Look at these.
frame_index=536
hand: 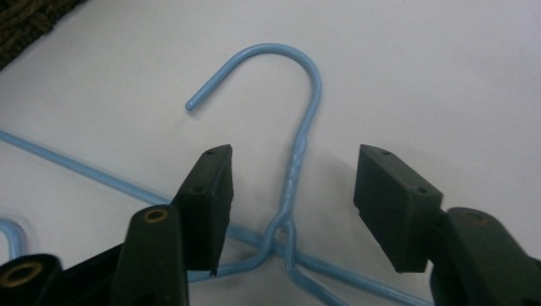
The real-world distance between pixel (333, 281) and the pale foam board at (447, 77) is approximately 10 cm.
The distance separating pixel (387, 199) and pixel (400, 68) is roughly 8 cm.
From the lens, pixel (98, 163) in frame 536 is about 13 cm away.
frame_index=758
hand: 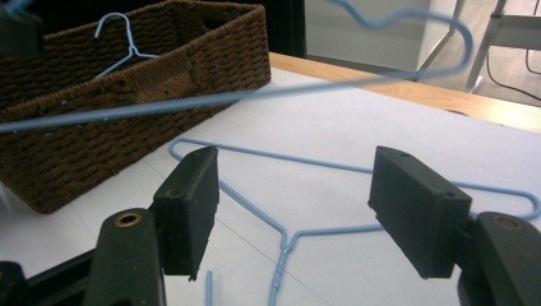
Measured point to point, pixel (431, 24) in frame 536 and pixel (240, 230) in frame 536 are 13 cm apart.
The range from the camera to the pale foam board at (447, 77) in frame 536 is 12 cm.
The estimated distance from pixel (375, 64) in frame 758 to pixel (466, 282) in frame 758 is 186 cm.
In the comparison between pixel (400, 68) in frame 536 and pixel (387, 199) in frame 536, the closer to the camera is pixel (387, 199) in frame 536.
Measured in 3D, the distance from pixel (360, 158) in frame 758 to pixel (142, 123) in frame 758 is 27 cm.
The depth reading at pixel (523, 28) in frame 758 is 125 cm.
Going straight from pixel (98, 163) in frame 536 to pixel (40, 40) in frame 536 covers 8 cm.
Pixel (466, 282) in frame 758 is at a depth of 7 cm.
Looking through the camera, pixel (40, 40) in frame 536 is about 15 cm away.
